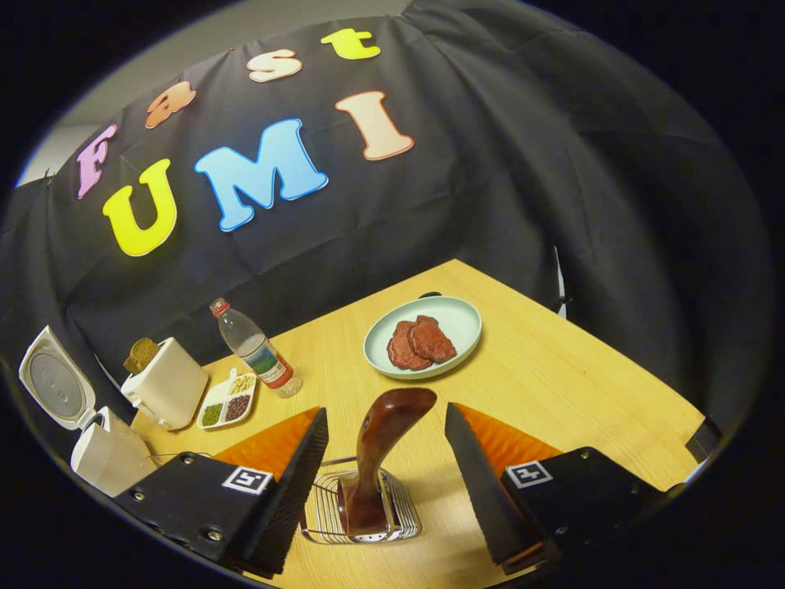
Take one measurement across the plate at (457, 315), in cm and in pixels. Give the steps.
Physical size ≈ 19.8 cm
Edge pixels: (367, 361), (480, 316)
Size in pixels = √((480 - 367)² + (361 - 316)²) = 122 px
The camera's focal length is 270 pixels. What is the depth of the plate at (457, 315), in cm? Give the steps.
Depth = focal length · physical size / size in pixels = 270 · 19.8 / 122 = 43.8 cm
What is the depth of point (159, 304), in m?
0.688
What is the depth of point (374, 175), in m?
0.707
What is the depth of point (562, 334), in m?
0.308
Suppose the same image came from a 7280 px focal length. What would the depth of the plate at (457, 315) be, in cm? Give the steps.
Depth = focal length · physical size / size in pixels = 7280 · 19.8 / 122 = 1181.5 cm
